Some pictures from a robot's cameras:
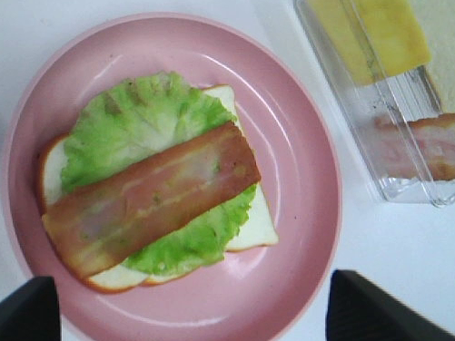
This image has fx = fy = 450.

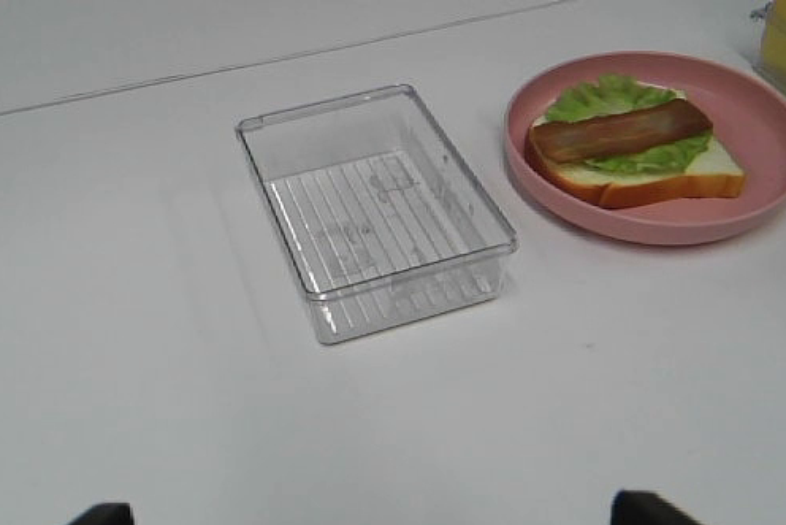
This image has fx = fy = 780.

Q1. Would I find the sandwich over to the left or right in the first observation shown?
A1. Left

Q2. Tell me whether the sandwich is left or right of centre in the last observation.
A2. Right

